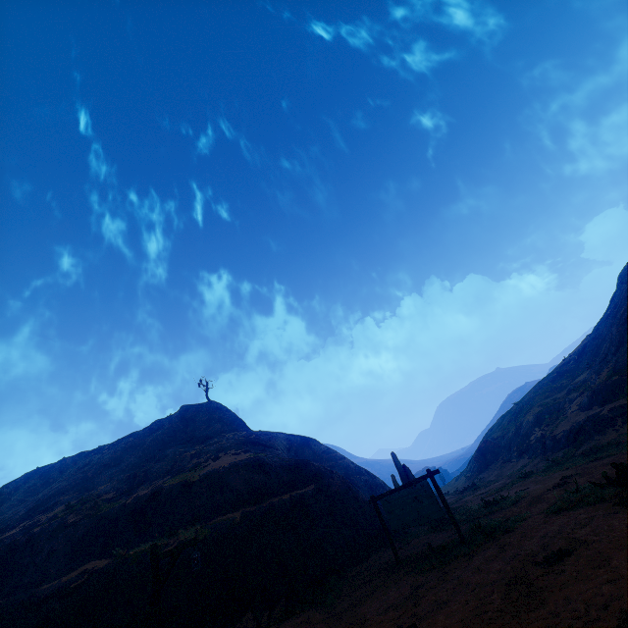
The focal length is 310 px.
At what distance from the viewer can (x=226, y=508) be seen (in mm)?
15727

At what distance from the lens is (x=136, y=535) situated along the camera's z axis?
15922mm

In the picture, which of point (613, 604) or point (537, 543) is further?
point (537, 543)

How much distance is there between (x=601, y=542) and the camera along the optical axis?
5.84m

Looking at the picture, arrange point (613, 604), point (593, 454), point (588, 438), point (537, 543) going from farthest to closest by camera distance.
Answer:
point (588, 438)
point (593, 454)
point (537, 543)
point (613, 604)

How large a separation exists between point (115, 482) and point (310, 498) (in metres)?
20.0

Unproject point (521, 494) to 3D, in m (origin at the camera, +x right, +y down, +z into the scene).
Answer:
(9.20, 7.98, 13.92)

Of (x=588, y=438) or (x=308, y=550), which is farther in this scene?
(x=588, y=438)

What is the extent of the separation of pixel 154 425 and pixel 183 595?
3630cm

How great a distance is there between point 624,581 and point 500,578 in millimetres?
2574

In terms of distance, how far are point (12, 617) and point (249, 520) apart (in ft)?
27.1

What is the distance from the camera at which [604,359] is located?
26344 millimetres

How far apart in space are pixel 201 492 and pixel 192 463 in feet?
28.1

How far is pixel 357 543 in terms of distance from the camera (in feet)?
48.4

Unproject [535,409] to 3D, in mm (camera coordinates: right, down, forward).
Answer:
(24378, 10540, 34594)

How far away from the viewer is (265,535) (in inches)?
508

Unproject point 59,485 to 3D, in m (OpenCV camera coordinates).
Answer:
(-25.08, 16.86, 30.92)

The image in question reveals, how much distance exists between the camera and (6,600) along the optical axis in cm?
1203

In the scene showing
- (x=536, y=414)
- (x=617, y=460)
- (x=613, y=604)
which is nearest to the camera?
(x=613, y=604)

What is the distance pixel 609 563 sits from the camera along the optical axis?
16.4 feet

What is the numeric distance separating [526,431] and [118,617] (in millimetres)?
35973

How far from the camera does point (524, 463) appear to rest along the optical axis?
27359mm

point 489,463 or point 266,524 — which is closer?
point 266,524
